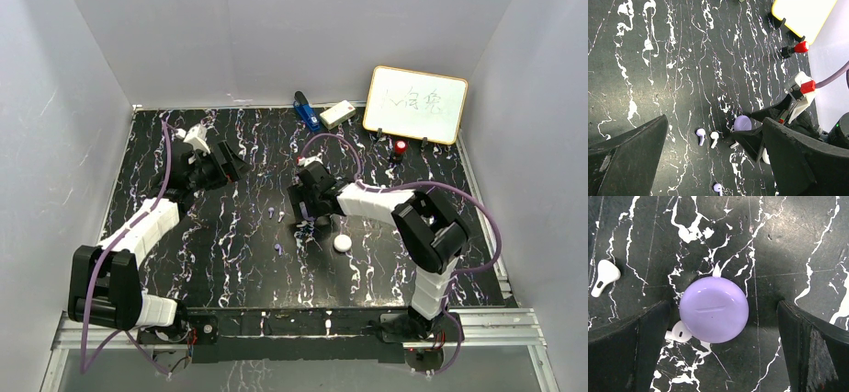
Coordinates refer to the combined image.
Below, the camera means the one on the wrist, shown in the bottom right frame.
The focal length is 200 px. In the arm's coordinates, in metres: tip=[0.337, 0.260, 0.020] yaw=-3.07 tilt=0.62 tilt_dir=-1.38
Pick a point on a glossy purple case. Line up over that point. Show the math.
Glossy purple case: pixel (713, 309)
Spot straight below the gripper: (723, 304)
Gap right in the image: about -0.004 m
Gap up in the image: about 0.002 m
Image right, in the arm's axes = (cos(yaw), sin(yaw)) = (cos(-3.07), sin(-3.07)) = (-0.997, -0.072)
Image up, in the arm's axes = (-sin(yaw), cos(yaw)) = (0.072, -0.997)
Move = gap right * image right + gap up * image up = -0.004 * (-0.997, -0.072) + 0.002 * (0.072, -0.997) = (0.004, -0.002) m
New position = tip + move = (0.337, 0.260) + (0.004, -0.002) = (0.341, 0.258) m
Length of the move = sqrt(0.004^2 + (-0.002)^2) = 0.004 m
Lined up already (within 0.02 m)? 0.004 < 0.02, so yes
